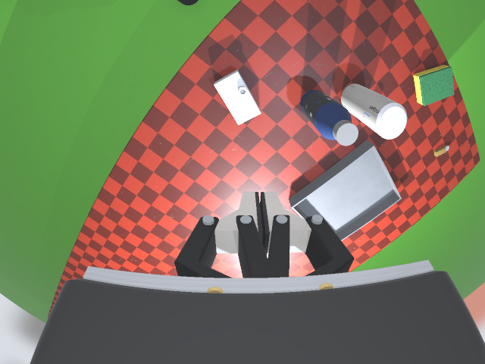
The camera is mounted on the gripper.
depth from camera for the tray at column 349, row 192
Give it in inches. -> 19.7 inches.
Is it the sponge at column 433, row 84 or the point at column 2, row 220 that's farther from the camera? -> The point at column 2, row 220.
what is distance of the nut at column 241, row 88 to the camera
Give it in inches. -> 13.9 inches.
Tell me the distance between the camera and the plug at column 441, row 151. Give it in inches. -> 17.4 inches.
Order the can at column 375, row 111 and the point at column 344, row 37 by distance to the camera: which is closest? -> The can at column 375, row 111.
